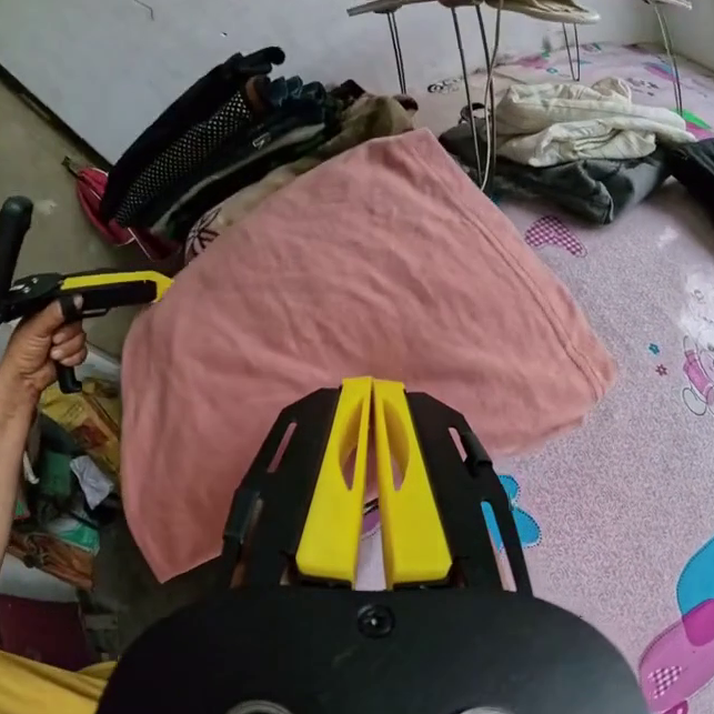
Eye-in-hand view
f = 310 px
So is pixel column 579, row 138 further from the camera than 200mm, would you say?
Yes
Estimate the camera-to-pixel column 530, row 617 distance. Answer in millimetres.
38mm
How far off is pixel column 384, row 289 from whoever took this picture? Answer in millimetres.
245mm
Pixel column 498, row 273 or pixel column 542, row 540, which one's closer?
Pixel column 498, row 273
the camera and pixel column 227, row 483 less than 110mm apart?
No
